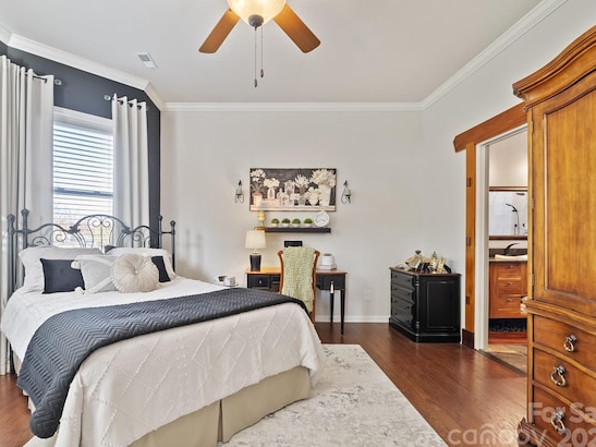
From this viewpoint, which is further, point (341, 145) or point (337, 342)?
point (341, 145)

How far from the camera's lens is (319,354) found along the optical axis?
249 centimetres

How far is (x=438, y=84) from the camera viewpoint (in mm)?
4216

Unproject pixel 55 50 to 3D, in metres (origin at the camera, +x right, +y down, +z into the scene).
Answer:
(-2.40, -1.71, 3.34)

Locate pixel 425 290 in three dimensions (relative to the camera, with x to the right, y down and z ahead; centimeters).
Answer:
(146, 77, 397)

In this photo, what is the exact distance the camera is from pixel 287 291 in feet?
12.8

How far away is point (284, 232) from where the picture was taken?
4744 millimetres

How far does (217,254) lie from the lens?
4.77 metres

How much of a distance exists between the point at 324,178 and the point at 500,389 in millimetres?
3116

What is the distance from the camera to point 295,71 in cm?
382

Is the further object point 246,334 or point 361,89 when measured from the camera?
point 361,89

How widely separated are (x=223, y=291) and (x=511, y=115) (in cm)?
297

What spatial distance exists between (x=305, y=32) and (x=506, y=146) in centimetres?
405

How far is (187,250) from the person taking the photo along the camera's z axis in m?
4.74

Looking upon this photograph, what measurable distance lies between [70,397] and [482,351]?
3692 millimetres

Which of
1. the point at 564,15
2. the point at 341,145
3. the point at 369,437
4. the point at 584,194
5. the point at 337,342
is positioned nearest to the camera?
the point at 584,194

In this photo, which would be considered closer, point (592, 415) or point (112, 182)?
point (592, 415)

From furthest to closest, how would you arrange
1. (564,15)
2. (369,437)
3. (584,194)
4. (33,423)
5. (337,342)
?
(337,342) > (564,15) > (369,437) > (584,194) > (33,423)

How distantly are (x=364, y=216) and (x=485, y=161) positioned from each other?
168 cm

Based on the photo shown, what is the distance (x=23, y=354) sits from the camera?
6.91 ft

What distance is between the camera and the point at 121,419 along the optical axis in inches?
59.0

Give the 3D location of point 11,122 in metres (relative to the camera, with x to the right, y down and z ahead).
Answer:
(-2.55, -0.90, 2.99)

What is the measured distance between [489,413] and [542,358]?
70 cm
